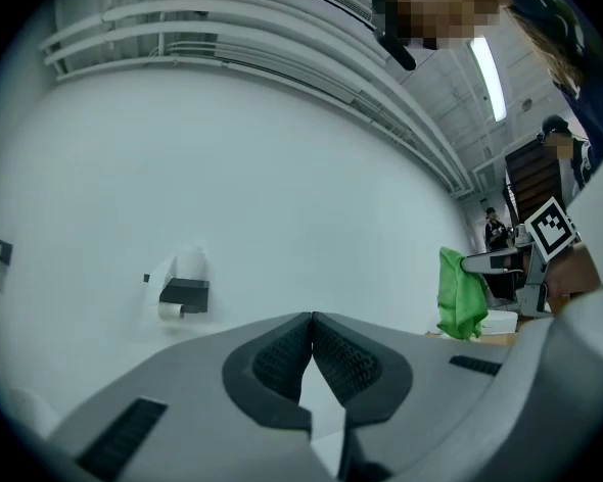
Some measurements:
Checking: how far is the paper holder at 180,293 from my camera right now in inches? Digits only.
15.0
Give the depth of the spot at 309,110 relative to the camera. [inches] Digits only.
39.7
Find the distance between the spot at 416,251 and the camera. [inches] Digits only.
38.3
